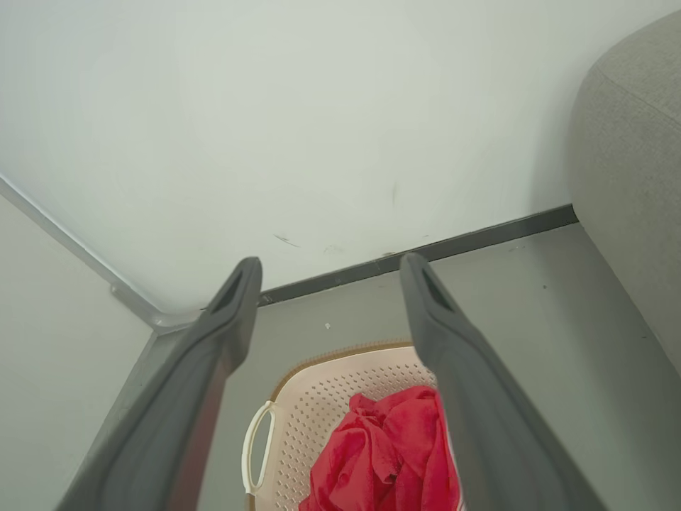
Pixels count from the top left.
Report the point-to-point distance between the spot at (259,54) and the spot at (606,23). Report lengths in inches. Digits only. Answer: 17.4
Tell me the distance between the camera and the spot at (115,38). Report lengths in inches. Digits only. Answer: 19.1
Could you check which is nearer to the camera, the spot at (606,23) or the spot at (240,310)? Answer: spot at (240,310)
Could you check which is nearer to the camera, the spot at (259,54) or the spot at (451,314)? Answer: spot at (451,314)
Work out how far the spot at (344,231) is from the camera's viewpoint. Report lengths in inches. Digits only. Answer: 28.0
